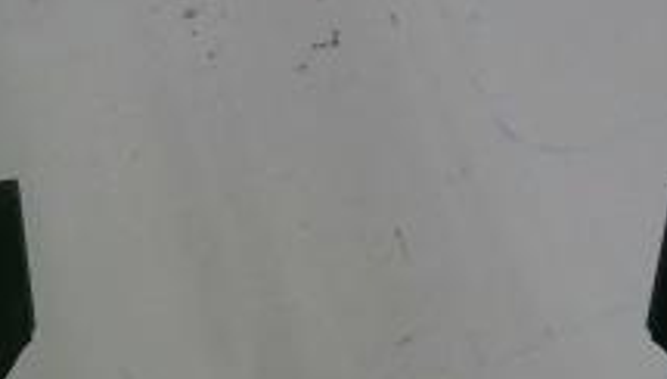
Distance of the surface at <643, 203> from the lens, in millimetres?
318
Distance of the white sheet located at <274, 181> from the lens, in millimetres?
288
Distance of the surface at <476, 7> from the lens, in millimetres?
329
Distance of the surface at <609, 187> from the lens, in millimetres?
316
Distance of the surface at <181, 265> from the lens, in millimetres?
273
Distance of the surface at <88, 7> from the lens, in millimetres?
293
